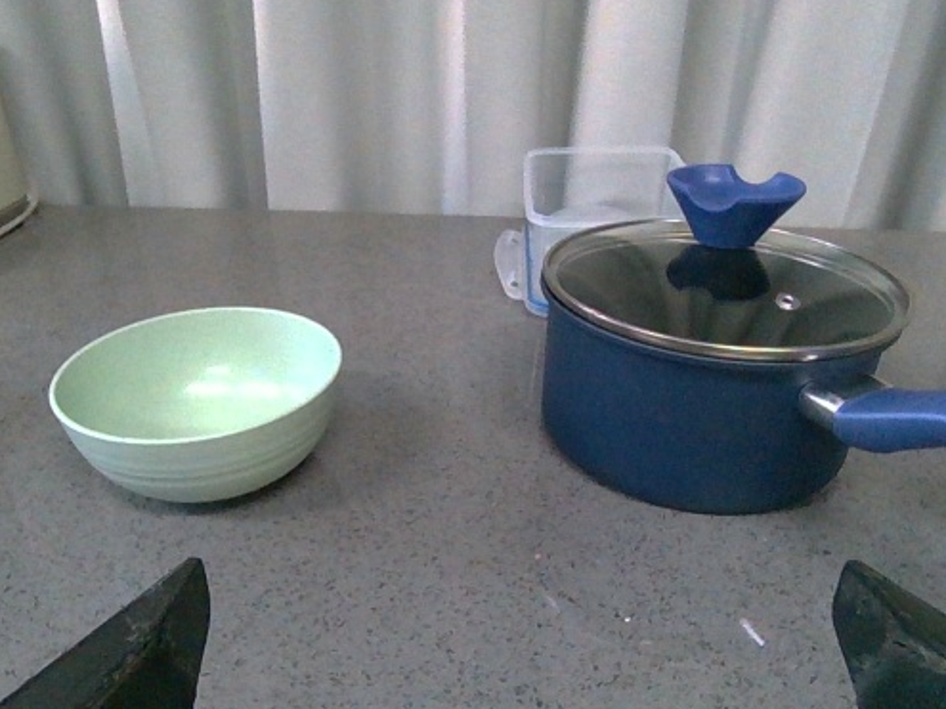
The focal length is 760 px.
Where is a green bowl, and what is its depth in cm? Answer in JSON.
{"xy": [195, 404], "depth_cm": 41.8}
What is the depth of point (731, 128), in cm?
72.6
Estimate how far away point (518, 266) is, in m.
0.624
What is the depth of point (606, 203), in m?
0.741
